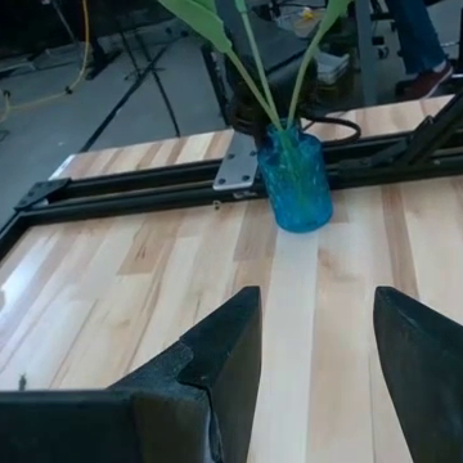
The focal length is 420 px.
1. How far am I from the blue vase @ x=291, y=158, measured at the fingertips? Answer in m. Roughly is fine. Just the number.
0.30
